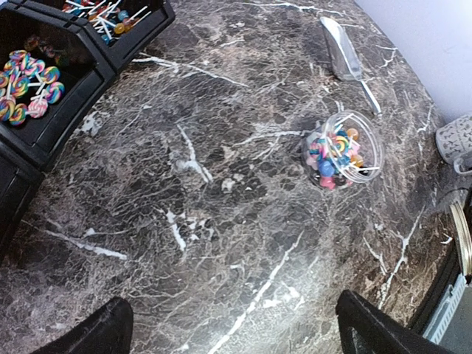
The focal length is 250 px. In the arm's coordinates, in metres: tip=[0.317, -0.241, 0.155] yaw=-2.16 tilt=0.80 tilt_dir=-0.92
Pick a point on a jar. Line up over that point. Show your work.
Jar: at (341, 151)
Spot straight below the gripper: (187, 284)
Offset right in the image: about 0.163 m
Offset up in the image: about 0.136 m
Image right, in the arm's axes = (cos(yaw), sin(yaw)) = (cos(-2.16), sin(-2.16)) = (-0.556, -0.831)
Image up, in the arm's axes = (-sin(yaw), cos(yaw)) = (0.831, -0.556)
Move = offset right * image right + offset up * image up = 0.163 * (-0.556, -0.831) + 0.136 * (0.831, -0.556) = (0.022, -0.211) m
Goal = tip + move = (0.317, -0.241) + (0.022, -0.211) = (0.339, -0.452) m
Length of the move = sqrt(0.022^2 + (-0.211)^2) = 0.212 m
Lined up already (within 0.02 m)? 0.212 >= 0.02, so no
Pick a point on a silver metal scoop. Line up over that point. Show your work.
Silver metal scoop: at (344, 59)
Spot straight below the gripper: (187, 284)
Offset right in the image: about 0.207 m
Offset up in the image: about 0.288 m
Image right, in the arm's axes = (cos(yaw), sin(yaw)) = (cos(-2.16), sin(-2.16)) = (-0.556, -0.831)
Image up, in the arm's axes = (-sin(yaw), cos(yaw)) = (0.831, -0.556)
Move = offset right * image right + offset up * image up = 0.207 * (-0.556, -0.831) + 0.288 * (0.831, -0.556) = (0.124, -0.332) m
Goal = tip + move = (0.317, -0.241) + (0.124, -0.332) = (0.441, -0.573) m
Length of the move = sqrt(0.124^2 + (-0.332)^2) = 0.354 m
Lined up already (within 0.02 m)? 0.354 >= 0.02, so no
